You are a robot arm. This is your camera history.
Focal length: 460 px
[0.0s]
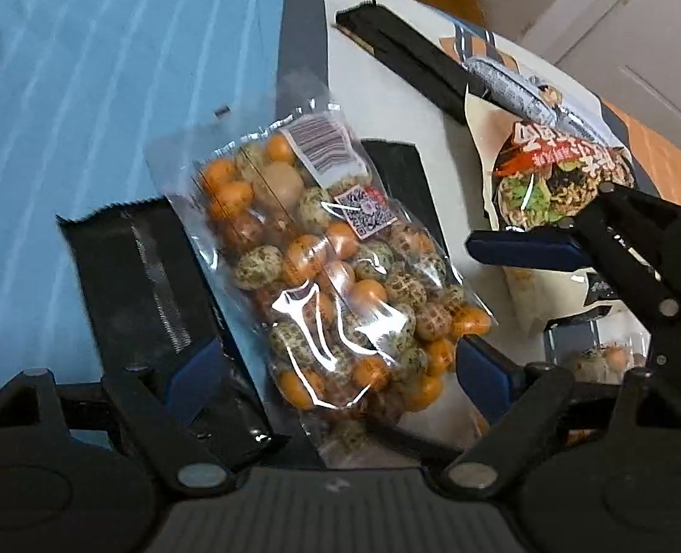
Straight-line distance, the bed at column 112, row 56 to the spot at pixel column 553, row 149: 10.6 inches.
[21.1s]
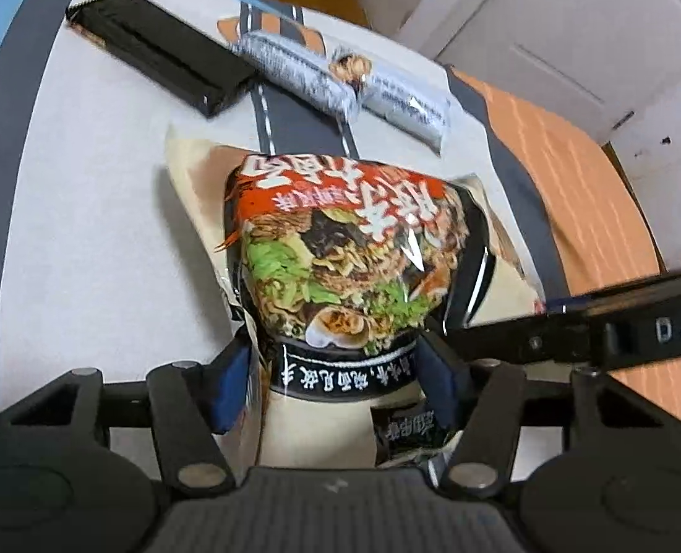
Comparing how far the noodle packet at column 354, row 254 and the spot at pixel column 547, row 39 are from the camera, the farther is the spot at pixel column 547, row 39.
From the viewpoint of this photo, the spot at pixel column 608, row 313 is 4.3 inches away.
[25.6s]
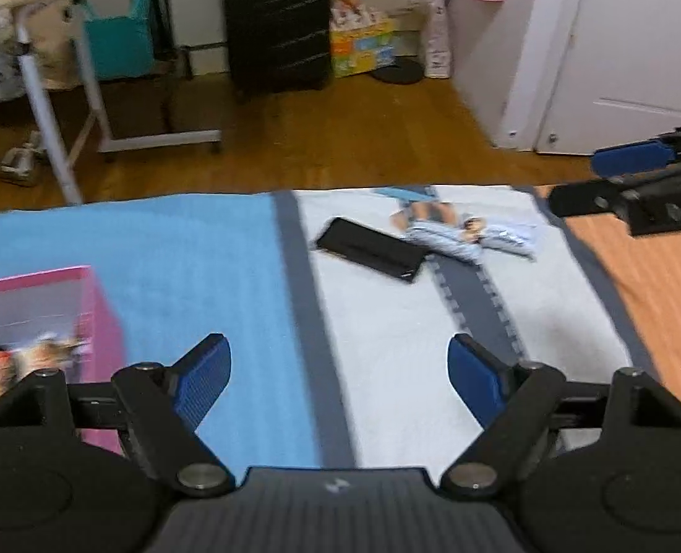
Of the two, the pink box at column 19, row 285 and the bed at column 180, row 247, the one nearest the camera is the pink box.
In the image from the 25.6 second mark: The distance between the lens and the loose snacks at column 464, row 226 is 21.0 inches.
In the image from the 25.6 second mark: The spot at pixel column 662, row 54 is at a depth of 42.7 inches.
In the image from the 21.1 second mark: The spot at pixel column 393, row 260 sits 6.5 inches from the camera.
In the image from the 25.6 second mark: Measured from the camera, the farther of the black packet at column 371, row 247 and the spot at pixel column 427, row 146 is the spot at pixel column 427, row 146.
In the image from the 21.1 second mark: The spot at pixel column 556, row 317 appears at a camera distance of 5.2 inches.
